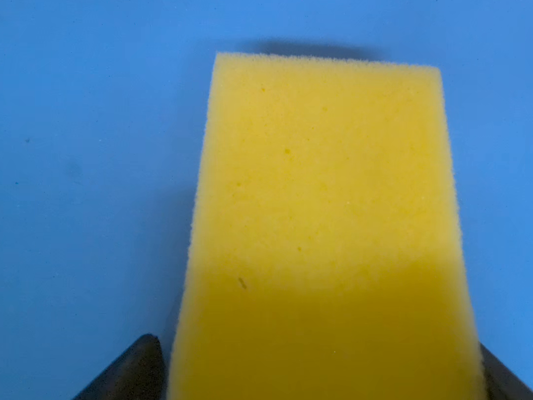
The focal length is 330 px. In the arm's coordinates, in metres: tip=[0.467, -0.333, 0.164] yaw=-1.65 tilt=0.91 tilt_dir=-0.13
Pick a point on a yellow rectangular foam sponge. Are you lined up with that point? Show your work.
Yellow rectangular foam sponge: pixel (325, 373)
Spot straight below the gripper: (300, 358)
Offset right in the picture ≈ 0.004 m
Offset up in the picture ≈ -0.002 m
Picture right, in the arm's axes = (cos(yaw), sin(yaw)) = (cos(-1.65), sin(-1.65)) = (-0.079, -0.997)
Picture up, in the arm's axes = (-sin(yaw), cos(yaw)) = (0.997, -0.079)
Move = offset right × picture right + offset up × picture up = 0.004 × (-0.079, -0.997) + (-0.002) × (0.997, -0.079) = (-0.002, -0.004) m
New position = tip + move = (0.467, -0.333) + (-0.002, -0.004) = (0.465, -0.337) m
Length of the move = √((-0.002)² + (-0.004)²) = 0.004 m
Lined up (within 0.02 m)? 0.004 < 0.02, so yes
